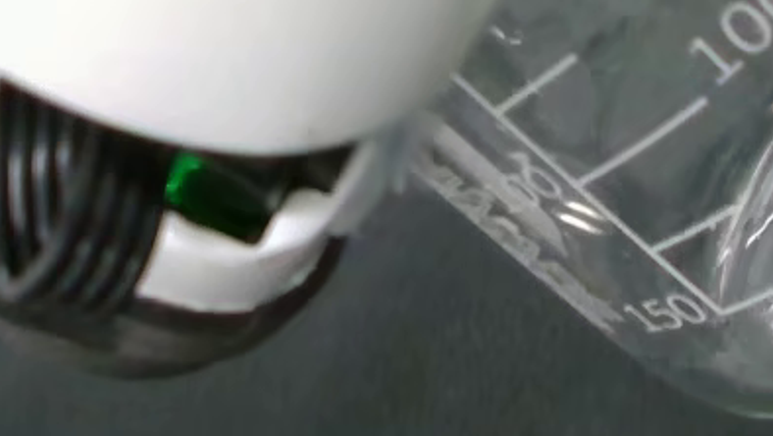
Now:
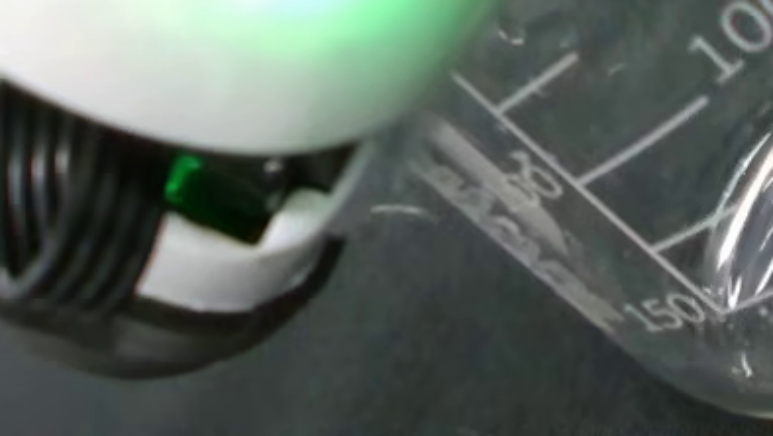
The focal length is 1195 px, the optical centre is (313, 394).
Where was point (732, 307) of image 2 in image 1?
moved
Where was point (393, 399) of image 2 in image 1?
[553, 350]
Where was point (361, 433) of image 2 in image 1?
[528, 373]
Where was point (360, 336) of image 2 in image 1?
[516, 297]
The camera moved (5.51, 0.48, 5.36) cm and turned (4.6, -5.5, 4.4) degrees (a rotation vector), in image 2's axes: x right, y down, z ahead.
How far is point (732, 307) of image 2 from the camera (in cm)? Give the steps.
In image 1: it moved, so can't triangulate
Estimated depth ≈ 12.1 cm
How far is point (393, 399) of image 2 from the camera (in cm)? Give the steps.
In image 1: (553, 350)
Lens distortion: small
Without the rotation = (553, 350) rotated by (-4.6, 5.5, -4.4) degrees = (674, 423)
Disparity in x = 674 - 393 = 281 px
Pixels from centre = 674 - 313 = 361 px
Depth = (focal length × move right - pixels from centre × move ahead) / disparity = (1195 × 5.51 - 361 × 5.36) / 281 = (6584.45 - 1934.96) / 281 = 4649.49 / 281 = 16.5 cm
